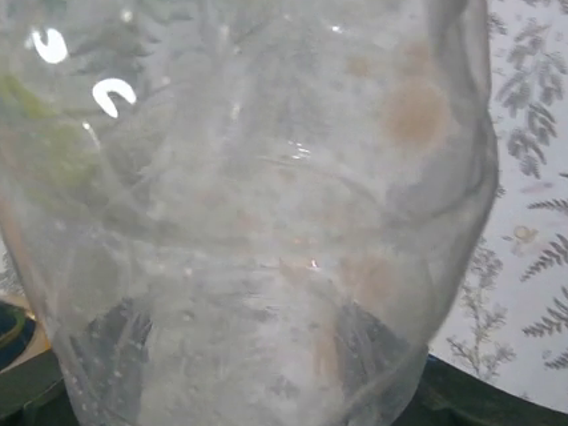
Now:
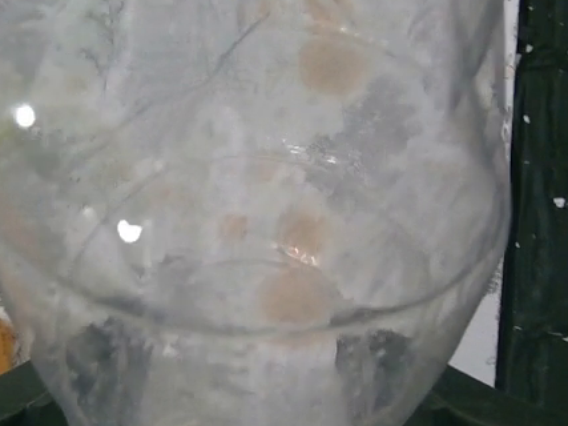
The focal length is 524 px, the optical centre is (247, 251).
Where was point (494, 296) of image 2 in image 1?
out of view
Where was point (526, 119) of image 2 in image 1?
out of view
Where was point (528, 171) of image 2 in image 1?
out of view
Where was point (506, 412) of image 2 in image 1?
on the gripper
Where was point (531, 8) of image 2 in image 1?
out of view
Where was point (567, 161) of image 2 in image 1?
out of view
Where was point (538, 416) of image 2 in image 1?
on the gripper
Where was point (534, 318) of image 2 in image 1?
out of view
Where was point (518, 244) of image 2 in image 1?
out of view
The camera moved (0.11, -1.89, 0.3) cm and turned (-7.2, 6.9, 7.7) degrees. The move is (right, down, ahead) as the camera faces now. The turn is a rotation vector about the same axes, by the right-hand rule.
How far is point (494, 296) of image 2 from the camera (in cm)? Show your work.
Match in image 1: out of view, so can't triangulate
Depth ≈ 29.0 cm
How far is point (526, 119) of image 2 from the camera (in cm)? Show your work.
Match in image 1: out of view, so can't triangulate
Depth ≈ 30.7 cm
